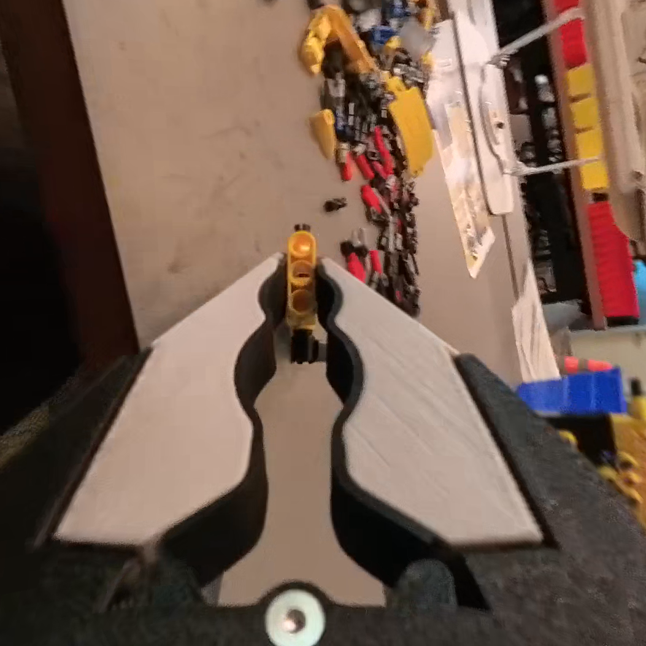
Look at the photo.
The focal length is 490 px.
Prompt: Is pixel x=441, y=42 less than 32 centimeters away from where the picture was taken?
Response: no

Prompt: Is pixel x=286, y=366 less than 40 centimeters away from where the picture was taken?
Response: yes

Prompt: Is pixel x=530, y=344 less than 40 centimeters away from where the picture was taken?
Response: no

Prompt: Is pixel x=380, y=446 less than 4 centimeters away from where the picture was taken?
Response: no

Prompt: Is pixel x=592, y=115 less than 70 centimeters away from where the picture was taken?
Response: no

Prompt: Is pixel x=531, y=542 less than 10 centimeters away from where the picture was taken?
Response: yes

